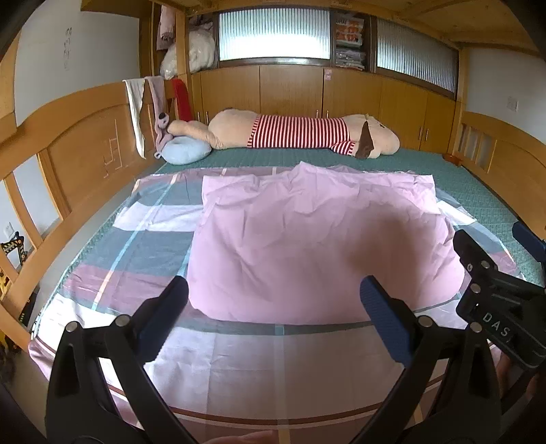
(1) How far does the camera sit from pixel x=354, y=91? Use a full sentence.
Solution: From the lens, pixel x=354, y=91 is about 105.7 centimetres away.
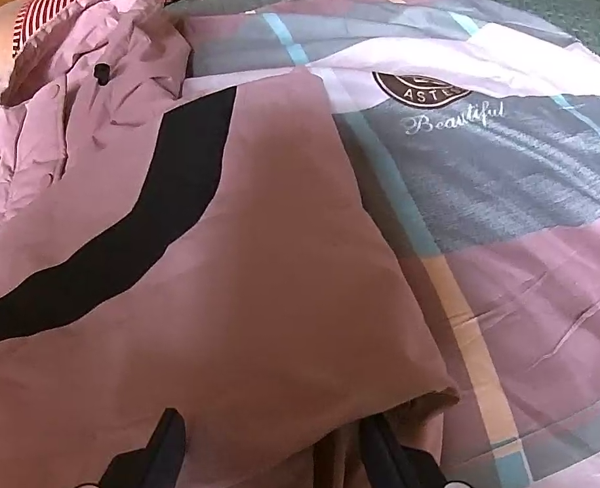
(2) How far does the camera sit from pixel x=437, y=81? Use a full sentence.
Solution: From the lens, pixel x=437, y=81 is about 30.7 centimetres away.
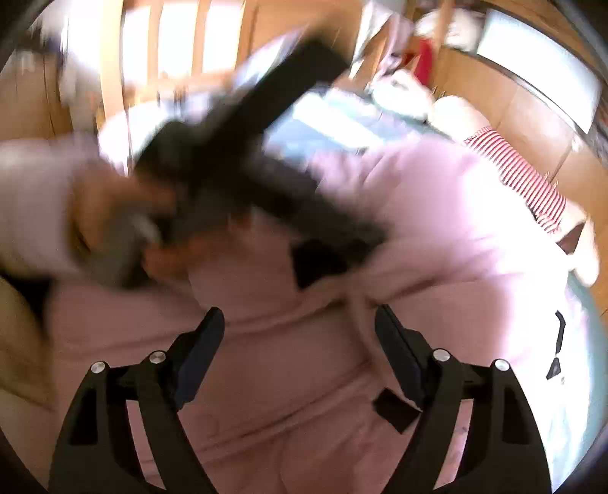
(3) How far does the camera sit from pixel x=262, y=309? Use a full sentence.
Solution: From the lens, pixel x=262, y=309 is about 19.9 centimetres away.
